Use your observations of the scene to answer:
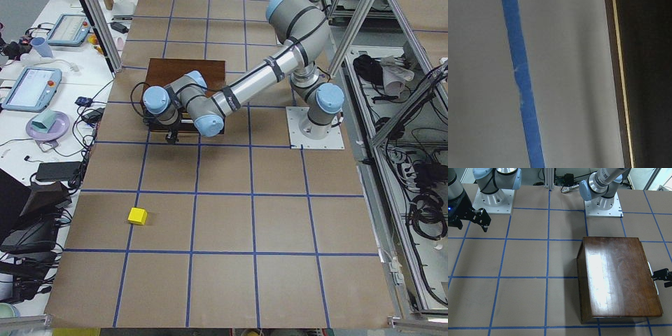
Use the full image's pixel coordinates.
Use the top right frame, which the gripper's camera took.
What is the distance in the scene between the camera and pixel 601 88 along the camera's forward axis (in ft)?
0.891

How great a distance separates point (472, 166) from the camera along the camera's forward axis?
0.808 feet

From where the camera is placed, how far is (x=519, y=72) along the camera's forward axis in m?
0.252

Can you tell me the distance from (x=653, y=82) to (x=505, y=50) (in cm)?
9.4

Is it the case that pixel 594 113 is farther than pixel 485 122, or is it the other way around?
pixel 594 113

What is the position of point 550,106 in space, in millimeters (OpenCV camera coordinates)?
(-7, 15, 260)

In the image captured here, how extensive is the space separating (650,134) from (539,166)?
7.8 cm

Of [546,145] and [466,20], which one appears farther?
[546,145]

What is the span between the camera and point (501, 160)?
0.827 ft

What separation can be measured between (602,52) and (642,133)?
6.3cm

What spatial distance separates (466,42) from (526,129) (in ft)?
0.222

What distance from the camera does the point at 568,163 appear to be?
10.52 inches

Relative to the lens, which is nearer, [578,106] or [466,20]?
[466,20]

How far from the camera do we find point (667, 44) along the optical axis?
20.3 centimetres

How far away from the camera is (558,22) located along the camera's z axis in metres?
0.258

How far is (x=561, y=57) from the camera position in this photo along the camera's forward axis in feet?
0.856

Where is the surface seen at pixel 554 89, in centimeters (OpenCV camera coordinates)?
(-0.4, 0.4, 26.0)
